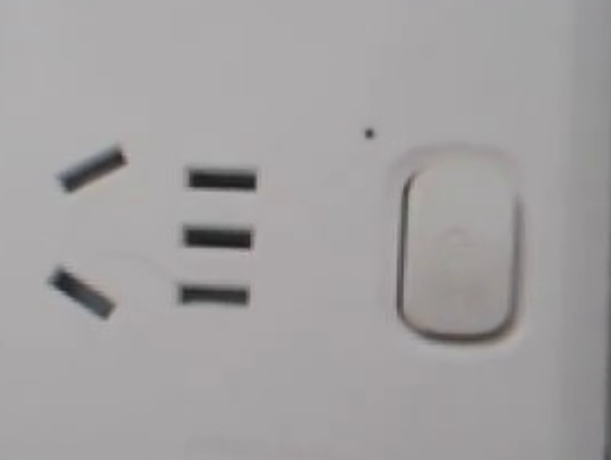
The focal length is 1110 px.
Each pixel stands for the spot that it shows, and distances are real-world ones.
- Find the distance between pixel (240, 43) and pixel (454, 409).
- 45 millimetres.
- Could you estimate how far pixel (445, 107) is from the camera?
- 118 millimetres.
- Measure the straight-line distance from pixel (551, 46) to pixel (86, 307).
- 56 millimetres.
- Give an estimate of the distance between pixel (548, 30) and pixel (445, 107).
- 13 millimetres.
